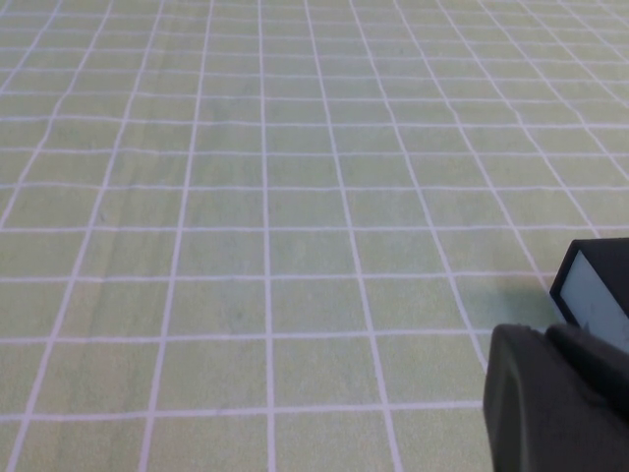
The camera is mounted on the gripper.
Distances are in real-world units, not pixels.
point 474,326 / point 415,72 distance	0.285m.
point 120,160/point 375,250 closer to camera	Point 375,250.
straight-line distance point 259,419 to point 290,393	0.018m.
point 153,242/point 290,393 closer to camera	Point 290,393.
